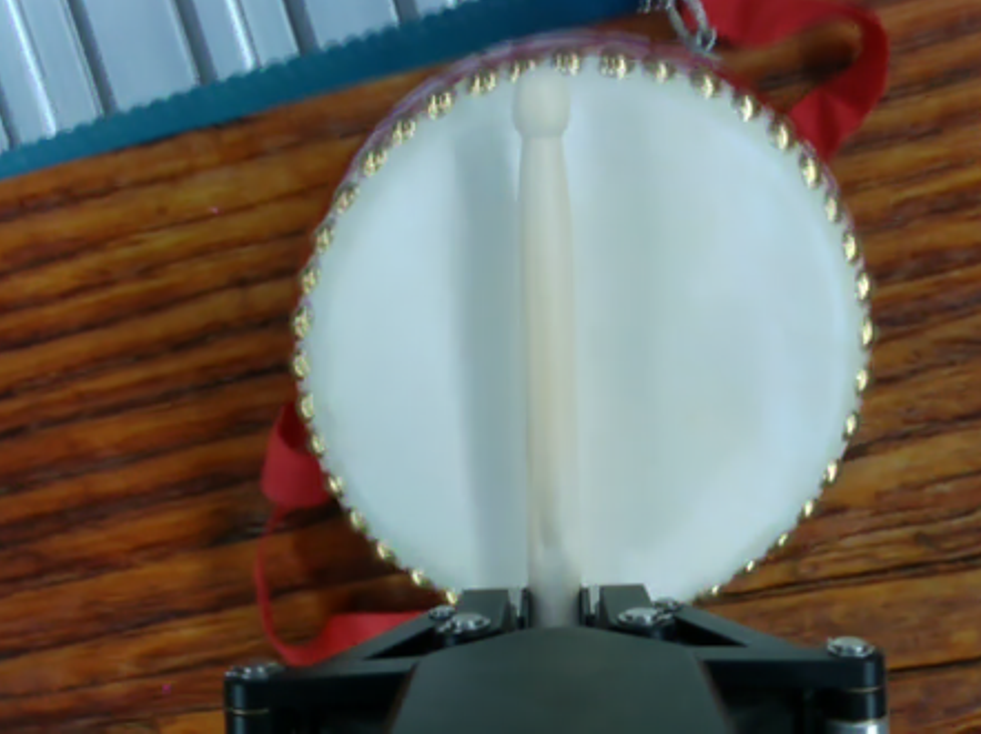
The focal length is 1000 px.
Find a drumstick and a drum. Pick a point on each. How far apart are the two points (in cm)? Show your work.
Drumstick: pixel (540, 100), depth ≈ 25.9 cm
Drum: pixel (722, 331), depth ≈ 28.0 cm
Gap in the image plane ≈ 7.8 cm
Depth gap = 28.0 - 25.9 = 2.1 cm
Total distance = √(gap in the image plane² + depth gap²) = √(7.8² + 2.1²) = 8.1 cm
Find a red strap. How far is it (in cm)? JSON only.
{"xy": [762, 12], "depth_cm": 34.9}
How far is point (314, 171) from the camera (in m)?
0.385
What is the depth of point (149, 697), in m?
0.417
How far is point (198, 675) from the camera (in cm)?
41.6
